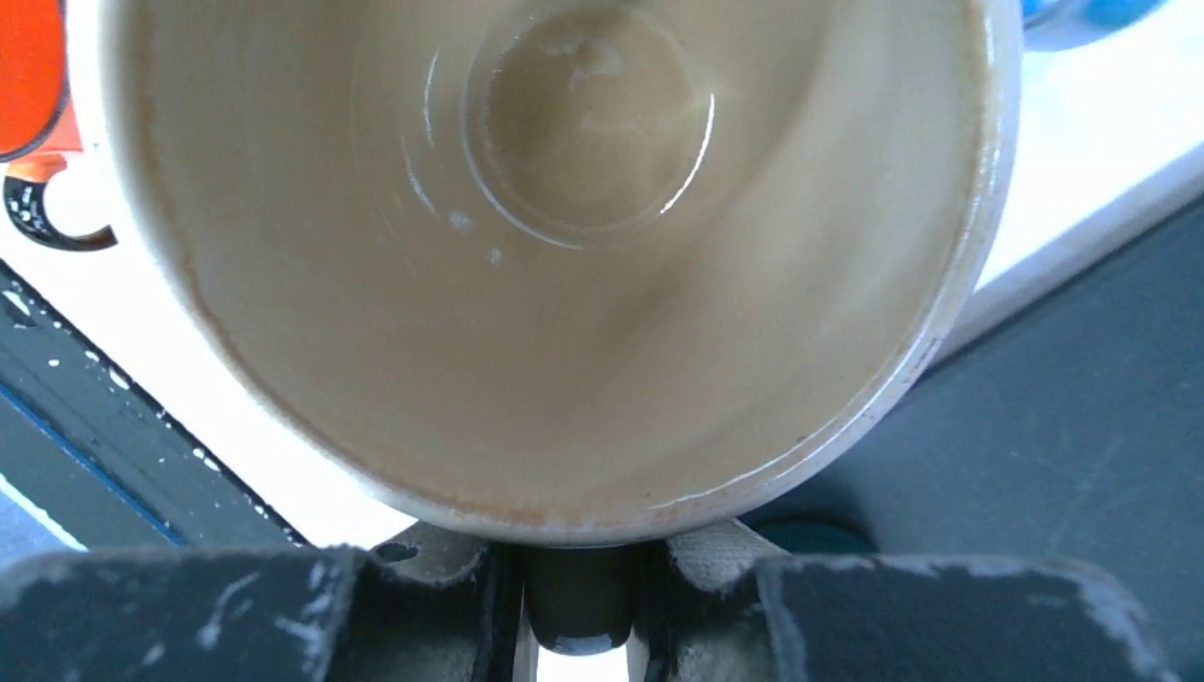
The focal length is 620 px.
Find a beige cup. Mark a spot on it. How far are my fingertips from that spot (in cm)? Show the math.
Where the fingertips would meet: at (586, 430), depth ≈ 14.9 cm
Beige cup: at (565, 242), depth ≈ 14.0 cm
Ahead = object depth - fingertip depth = 14.0 - 14.9 = -0.9 cm
Right of the fingertips ≈ -0.4 cm
Down from the fingertips ≈ -4.4 cm
Total distance = √(ahead² + right² + down²) = √((-0.9)² + (-0.4)² + (-4.4)²) = 4.5 cm
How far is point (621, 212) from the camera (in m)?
0.142
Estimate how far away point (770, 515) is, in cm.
29.2
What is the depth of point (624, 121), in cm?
13.9
